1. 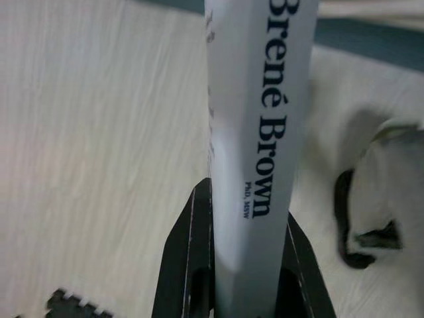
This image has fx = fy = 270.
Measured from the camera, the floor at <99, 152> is 66 cm away.
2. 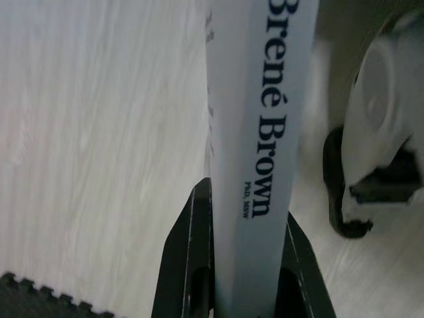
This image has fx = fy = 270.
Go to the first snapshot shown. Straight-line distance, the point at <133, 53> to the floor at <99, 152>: 25 cm.
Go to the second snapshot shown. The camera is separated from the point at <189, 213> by 7 cm.
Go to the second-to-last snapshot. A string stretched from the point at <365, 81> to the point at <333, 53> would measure 8 cm.
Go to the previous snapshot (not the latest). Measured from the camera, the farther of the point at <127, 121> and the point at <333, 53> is the point at <127, 121>.
